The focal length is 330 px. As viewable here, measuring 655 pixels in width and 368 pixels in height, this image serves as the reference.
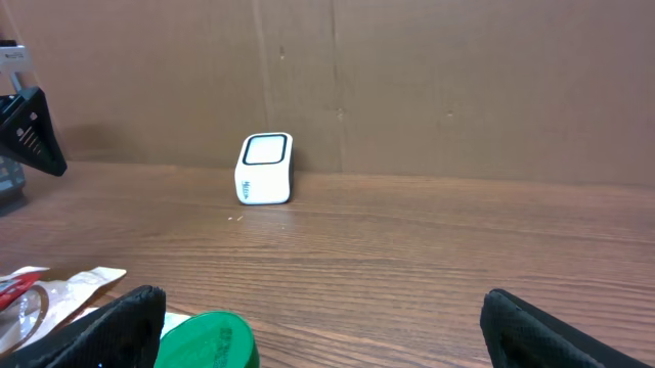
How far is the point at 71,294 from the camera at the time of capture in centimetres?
35.7

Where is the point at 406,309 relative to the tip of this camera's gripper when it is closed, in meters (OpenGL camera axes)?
(0.082, -0.091, -0.233)

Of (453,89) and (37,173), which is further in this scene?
(37,173)

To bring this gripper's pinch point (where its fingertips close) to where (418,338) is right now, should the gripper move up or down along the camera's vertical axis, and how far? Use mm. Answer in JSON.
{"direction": "down", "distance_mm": 105}

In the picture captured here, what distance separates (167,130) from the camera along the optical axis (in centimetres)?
75.1

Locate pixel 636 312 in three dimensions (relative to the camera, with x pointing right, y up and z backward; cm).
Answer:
(28.7, -12.0, -30.4)

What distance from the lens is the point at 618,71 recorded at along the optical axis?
46.0 centimetres

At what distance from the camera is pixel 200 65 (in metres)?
0.659

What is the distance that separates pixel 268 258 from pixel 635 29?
568 mm

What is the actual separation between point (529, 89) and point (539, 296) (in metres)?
0.324

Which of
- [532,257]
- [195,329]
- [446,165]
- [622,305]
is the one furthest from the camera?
[446,165]

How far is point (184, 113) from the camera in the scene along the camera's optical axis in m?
0.717

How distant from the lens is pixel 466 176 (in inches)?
23.01

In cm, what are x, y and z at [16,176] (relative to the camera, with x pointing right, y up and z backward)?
(-55.9, 1.1, -59.8)

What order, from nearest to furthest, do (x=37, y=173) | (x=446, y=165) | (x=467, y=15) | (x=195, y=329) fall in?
(x=195, y=329) < (x=467, y=15) < (x=446, y=165) < (x=37, y=173)

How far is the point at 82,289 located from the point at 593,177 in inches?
28.54

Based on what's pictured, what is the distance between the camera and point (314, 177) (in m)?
0.642

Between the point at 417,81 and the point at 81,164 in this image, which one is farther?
the point at 81,164

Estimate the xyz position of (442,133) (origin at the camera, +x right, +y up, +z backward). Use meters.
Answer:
(0.202, 0.084, -0.567)

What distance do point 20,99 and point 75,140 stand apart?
711 millimetres

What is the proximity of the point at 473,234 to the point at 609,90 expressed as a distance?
11.63 inches

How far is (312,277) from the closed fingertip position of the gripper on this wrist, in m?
0.297

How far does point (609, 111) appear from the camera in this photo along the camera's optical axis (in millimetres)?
482

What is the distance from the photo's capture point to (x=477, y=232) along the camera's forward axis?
0.435 meters

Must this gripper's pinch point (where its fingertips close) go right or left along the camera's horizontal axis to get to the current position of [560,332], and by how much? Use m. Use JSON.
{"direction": "right", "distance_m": 0.048}

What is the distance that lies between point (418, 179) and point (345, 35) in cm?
27.8

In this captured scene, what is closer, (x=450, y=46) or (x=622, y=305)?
(x=622, y=305)
